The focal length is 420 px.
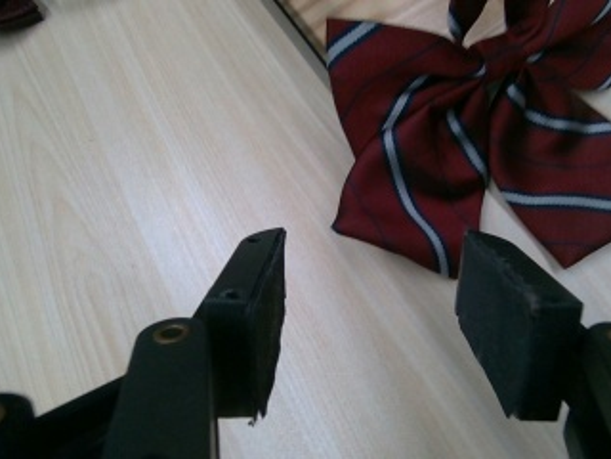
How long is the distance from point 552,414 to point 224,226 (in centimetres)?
16.8

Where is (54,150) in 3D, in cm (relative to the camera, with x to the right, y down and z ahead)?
(-14.5, -4.6, 25.0)

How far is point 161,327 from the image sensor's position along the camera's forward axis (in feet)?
0.230

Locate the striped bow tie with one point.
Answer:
(489, 123)

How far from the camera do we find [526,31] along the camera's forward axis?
15.2 cm

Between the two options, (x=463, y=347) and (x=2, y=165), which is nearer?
(x=463, y=347)

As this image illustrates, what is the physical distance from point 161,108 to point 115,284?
0.099m

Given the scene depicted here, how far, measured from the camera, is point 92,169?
0.240m

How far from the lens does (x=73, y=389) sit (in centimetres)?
21.2

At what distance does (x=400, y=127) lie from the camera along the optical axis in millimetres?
164

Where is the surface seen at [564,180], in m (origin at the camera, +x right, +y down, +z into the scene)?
(0.113, -0.021, 0.173)

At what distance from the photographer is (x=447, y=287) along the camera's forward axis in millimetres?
179

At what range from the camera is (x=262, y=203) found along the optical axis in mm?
210

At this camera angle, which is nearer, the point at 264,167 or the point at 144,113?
the point at 264,167

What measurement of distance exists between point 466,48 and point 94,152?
0.203m

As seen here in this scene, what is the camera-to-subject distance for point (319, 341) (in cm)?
18.8

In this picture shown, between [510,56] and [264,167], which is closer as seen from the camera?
[510,56]

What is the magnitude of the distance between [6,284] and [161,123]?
0.122 meters
